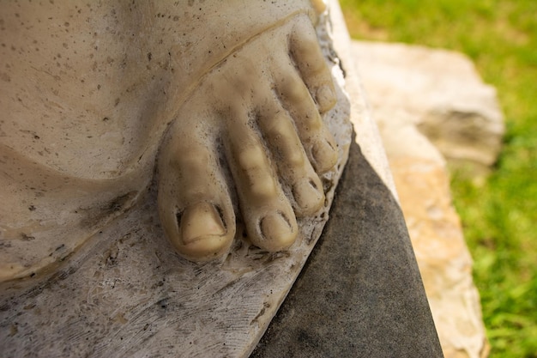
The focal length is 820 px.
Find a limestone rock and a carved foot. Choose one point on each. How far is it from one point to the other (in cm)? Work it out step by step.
Limestone rock: at (435, 98), depth ≈ 68.5 cm
Carved foot: at (249, 146), depth ≈ 35.2 cm
Difference across the image ≈ 15.8 cm
Depth difference = 68.5 - 35.2 = 33.3 cm
Distance = √(difference across the image² + depth difference²) = √(15.8² + 33.3²) = 36.9 cm
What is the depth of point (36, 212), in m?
0.344
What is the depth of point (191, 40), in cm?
34.7
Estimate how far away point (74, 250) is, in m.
0.354
